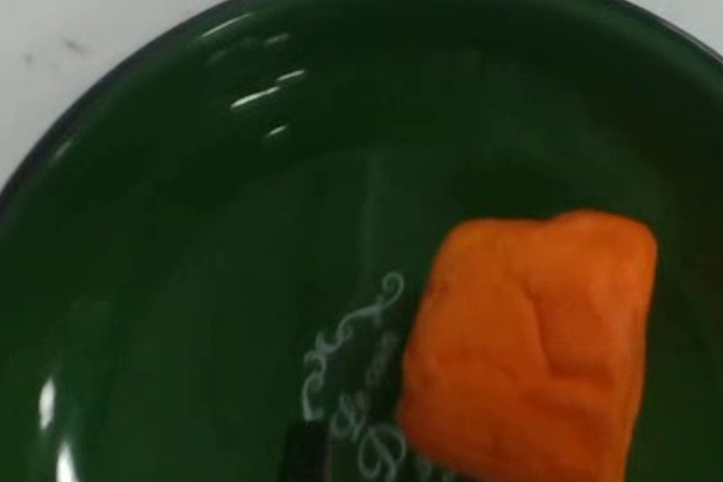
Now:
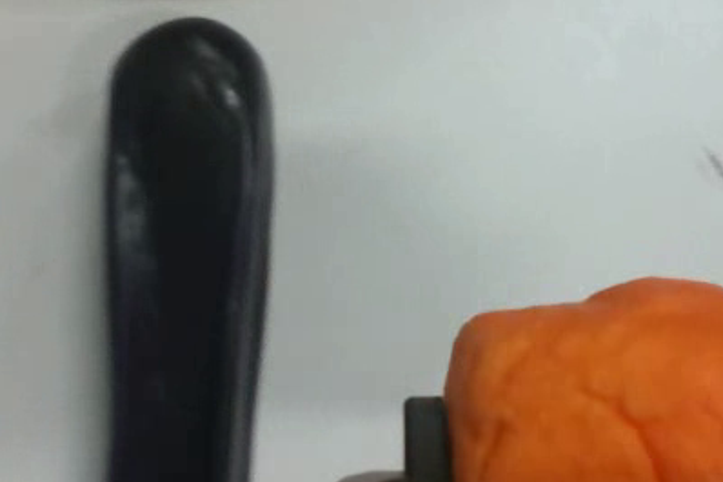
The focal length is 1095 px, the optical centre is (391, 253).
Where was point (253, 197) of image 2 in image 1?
out of view
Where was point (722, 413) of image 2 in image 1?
moved
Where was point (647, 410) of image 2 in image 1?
moved
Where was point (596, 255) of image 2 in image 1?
out of view
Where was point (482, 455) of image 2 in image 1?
moved
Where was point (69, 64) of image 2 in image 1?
out of view
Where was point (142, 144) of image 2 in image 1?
out of view
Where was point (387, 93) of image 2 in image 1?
out of view
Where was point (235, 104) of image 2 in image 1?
out of view
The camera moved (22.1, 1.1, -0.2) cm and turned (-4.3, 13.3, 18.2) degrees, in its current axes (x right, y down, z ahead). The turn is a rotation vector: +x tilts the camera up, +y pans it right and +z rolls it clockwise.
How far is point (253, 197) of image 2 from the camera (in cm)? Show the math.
Same point in image 1: out of view, so can't triangulate
Depth by eye ≈ 25.3 cm
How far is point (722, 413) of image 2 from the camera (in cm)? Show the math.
Same point in image 1: it moved, so can't triangulate
Depth by eye ≈ 13.8 cm
